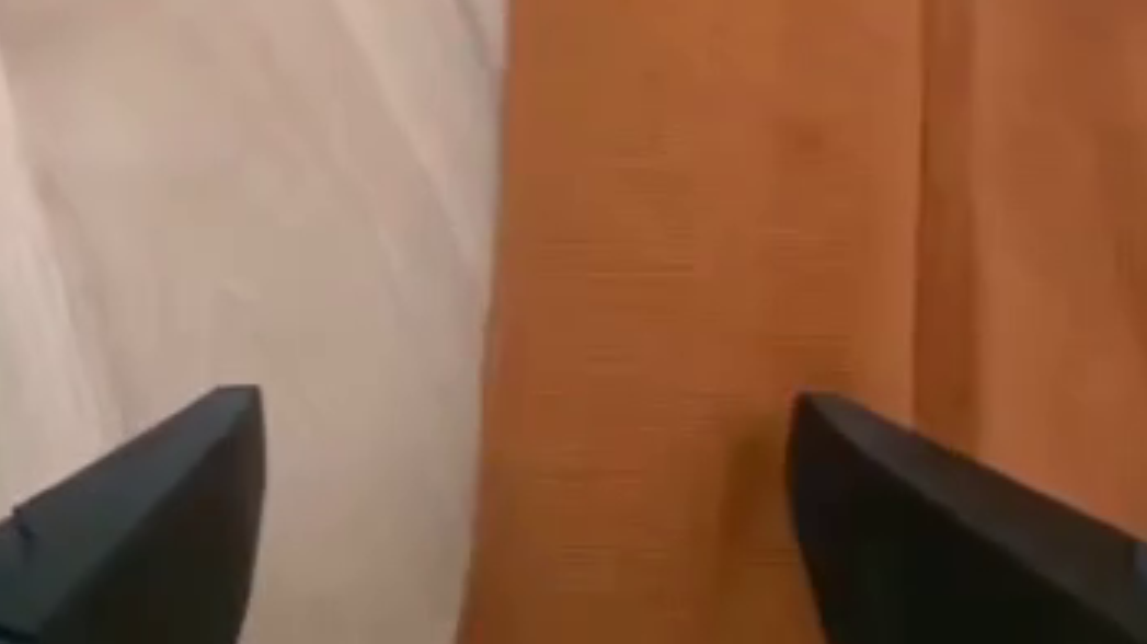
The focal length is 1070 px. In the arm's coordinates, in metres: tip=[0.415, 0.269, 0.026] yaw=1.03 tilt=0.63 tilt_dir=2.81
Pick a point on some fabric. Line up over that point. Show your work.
Fabric: at (997, 123)
Going straight down, the gripper lands at: (551, 448)
Offset right in the picture: about 0.058 m
Offset up in the picture: about 0.039 m
Picture right, in the arm's axes = (cos(yaw), sin(yaw)) = (cos(1.03), sin(1.03)) = (0.515, 0.857)
Picture up, in the arm's axes = (-sin(yaw), cos(yaw)) = (-0.857, 0.515)
Move = offset right * picture right + offset up * picture up = 0.058 * (0.515, 0.857) + 0.039 * (-0.857, 0.515) = (-0.004, 0.070) m
Goal = tip + move = (0.415, 0.269) + (-0.004, 0.070) = (0.411, 0.339) m
Distance to move = sqrt((-0.004)^2 + 0.070^2) = 0.070 m
Already lined up (within 0.02 m)? 0.070 >= 0.02, so no
